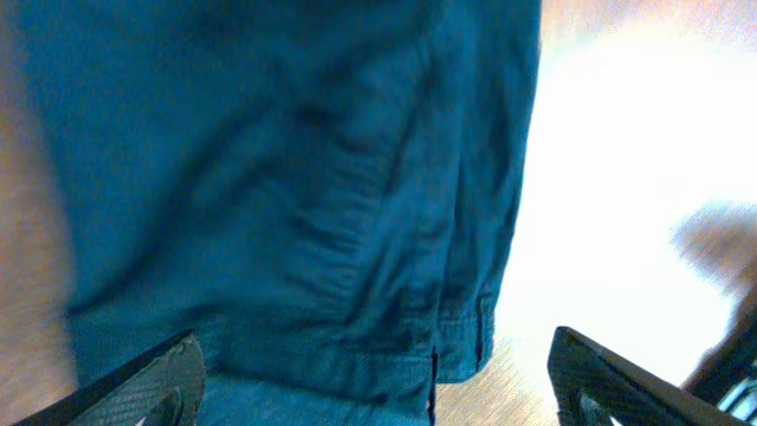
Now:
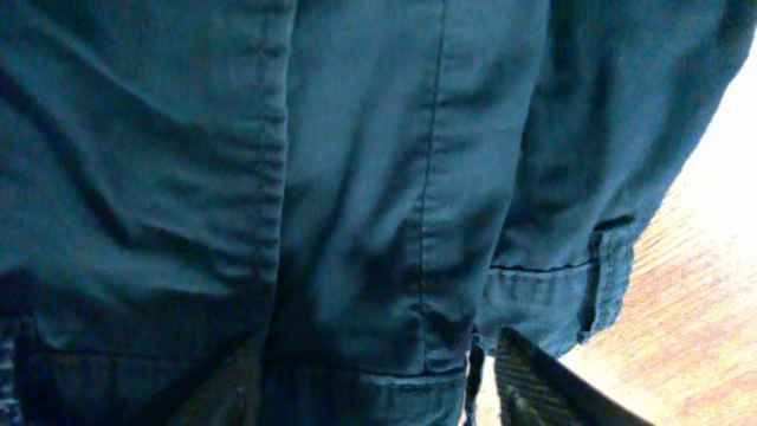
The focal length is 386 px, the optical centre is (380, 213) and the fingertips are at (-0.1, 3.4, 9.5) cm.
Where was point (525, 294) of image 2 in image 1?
[451, 334]
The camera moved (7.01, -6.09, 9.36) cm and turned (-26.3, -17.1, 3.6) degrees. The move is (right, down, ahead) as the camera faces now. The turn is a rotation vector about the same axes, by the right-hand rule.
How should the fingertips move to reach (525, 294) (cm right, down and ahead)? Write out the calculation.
In image 1: (451, 334)
Lens distortion: small
Corrected for the turn = (451, 334) rotated by (26.3, 17.1, -3.6) degrees = (581, 145)
Disparity in y = 145 − 294 = -149 px
Pixels from centre = 145 − 213 = -68 px
Depth = (focal length × move down − pixels from centre × move ahead) ÷ disparity = (386 × (-6.09) − (-68) × 9.36) ÷ (-149) = (-2350.74 − (-636.48)) ÷ (-149) = -1714.26 ÷ (-149) = 11.5 cm
Right of the camera = (x − centre x) × depth ÷ focal length = (525 − 380) × 11.5 ÷ 386 = 4.3 cm
Down from the camera = (y − centre y) × depth ÷ focal length = (294 − 213) × 11.5 ÷ 386 = 2.4 cm
Offset = (right, down, depth) − fingertips = (4.3, 2.4, 11.5) − (-0.1, 3.4, 9.5) = (4.4, -1.0, 2.0) cm
Is that point where the fingertips would close? no
